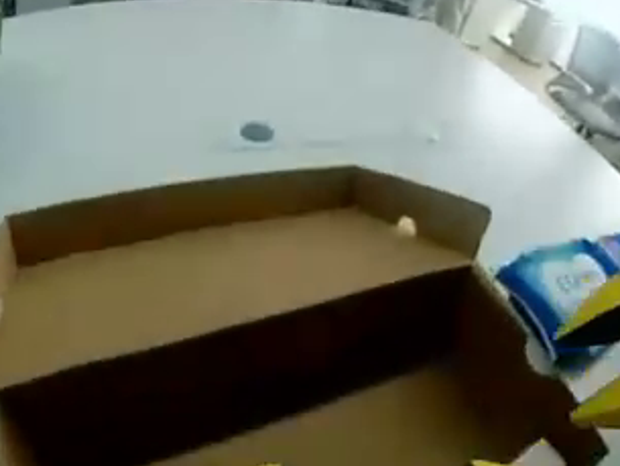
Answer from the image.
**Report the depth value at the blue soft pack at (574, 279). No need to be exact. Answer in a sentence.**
The blue soft pack at (574, 279) has a depth from the camera of 35 cm.

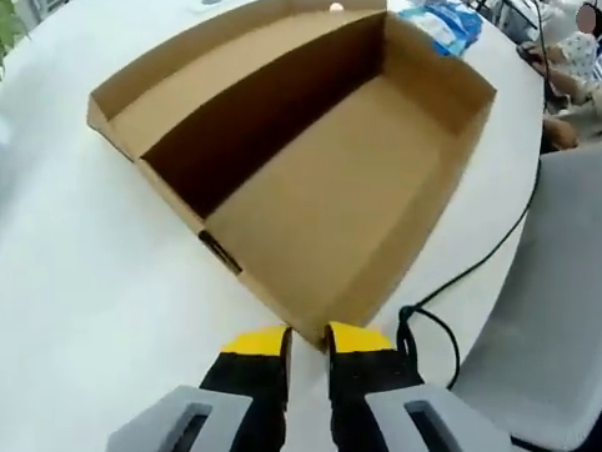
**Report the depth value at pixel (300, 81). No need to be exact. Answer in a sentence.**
Pixel (300, 81) has a depth from the camera of 21 cm.

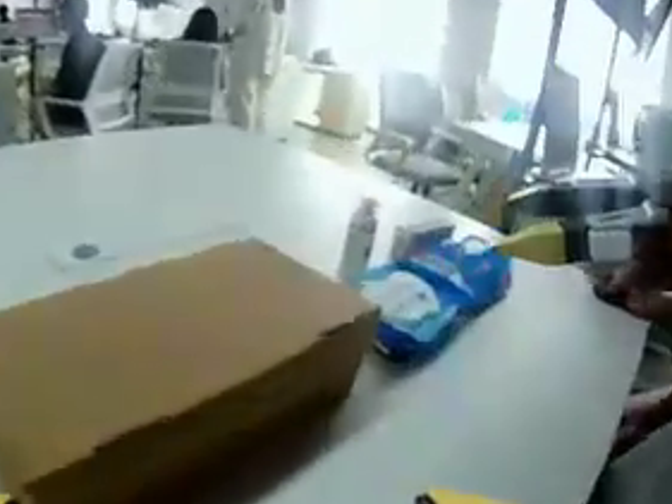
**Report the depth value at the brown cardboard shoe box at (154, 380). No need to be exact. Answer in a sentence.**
The brown cardboard shoe box at (154, 380) has a depth from the camera of 27 cm.

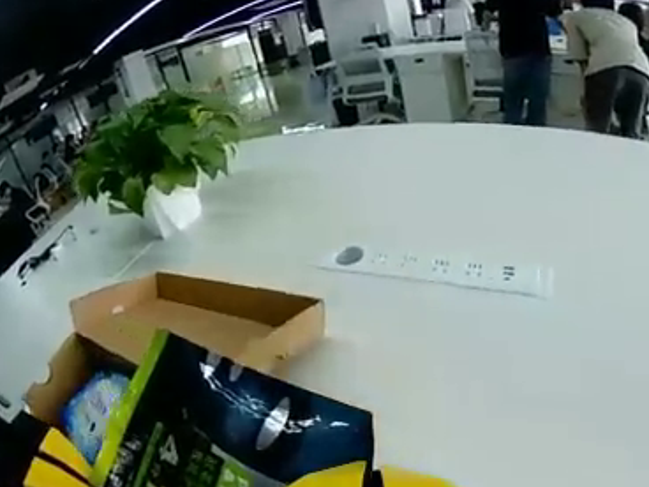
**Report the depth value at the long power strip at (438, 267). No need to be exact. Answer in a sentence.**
The long power strip at (438, 267) has a depth from the camera of 44 cm.

